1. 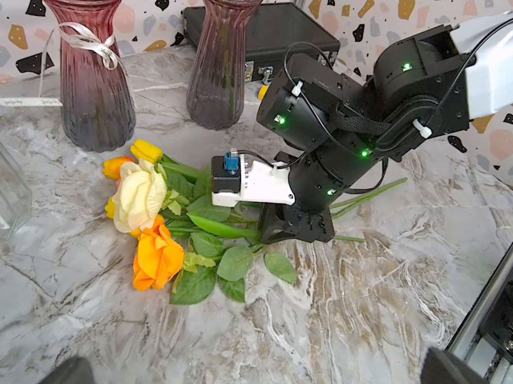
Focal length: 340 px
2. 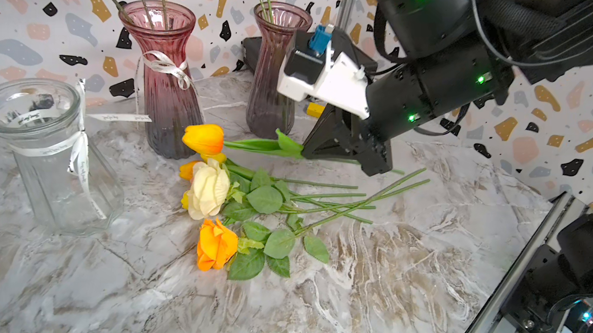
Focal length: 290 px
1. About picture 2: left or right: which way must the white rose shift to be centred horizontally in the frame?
right
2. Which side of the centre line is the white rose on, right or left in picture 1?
left
